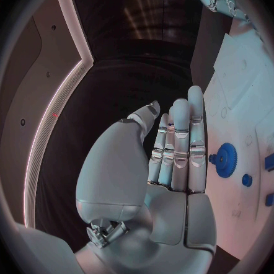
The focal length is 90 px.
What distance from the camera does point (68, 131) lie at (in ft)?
2.584

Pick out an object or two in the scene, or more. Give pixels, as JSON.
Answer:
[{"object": "blue gear", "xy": [226, 160]}]

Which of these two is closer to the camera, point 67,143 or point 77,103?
point 67,143

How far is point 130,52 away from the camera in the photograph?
0.948m

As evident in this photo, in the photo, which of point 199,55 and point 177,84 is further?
point 177,84

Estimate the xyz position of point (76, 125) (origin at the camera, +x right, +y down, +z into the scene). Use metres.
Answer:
(-0.673, -0.098, 0.791)

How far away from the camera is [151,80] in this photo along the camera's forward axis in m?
0.784

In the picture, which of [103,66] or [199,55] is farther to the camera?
[103,66]

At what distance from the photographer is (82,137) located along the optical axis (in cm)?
72.8

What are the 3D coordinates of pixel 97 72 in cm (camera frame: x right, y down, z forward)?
(-58.1, -74.0, 101.9)

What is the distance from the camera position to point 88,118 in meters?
0.781

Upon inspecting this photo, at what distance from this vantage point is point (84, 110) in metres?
0.830

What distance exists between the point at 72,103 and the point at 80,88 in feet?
0.707

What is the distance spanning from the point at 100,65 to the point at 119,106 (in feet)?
2.871

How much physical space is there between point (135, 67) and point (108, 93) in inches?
16.89

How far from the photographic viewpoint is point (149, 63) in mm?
888

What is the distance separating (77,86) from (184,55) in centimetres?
154.1

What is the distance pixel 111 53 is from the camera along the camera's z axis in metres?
1.014
